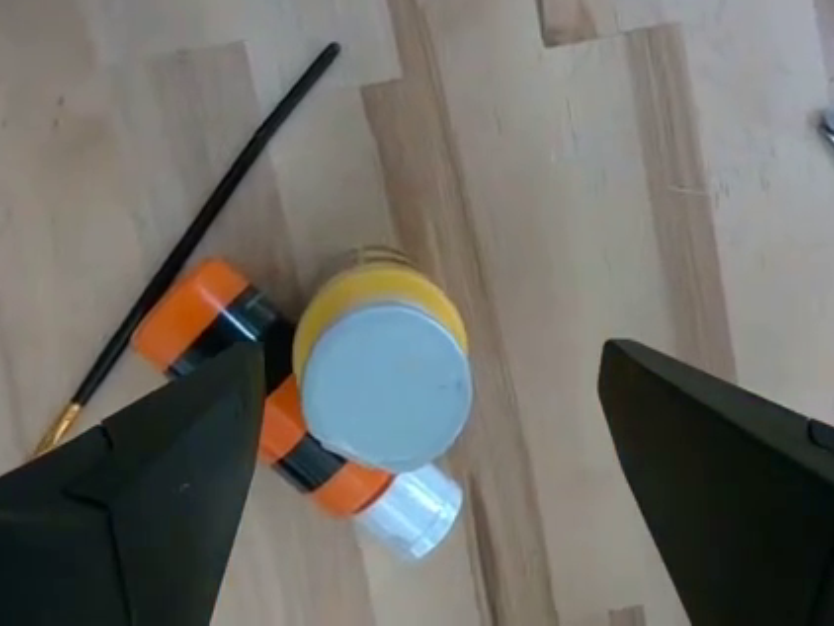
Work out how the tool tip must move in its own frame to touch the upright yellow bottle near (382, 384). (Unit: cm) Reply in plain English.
In the tool frame, the upright yellow bottle near (382, 384) is offset from the fingertips by 1.2 cm left, 0.2 cm down and 0.1 cm forward.
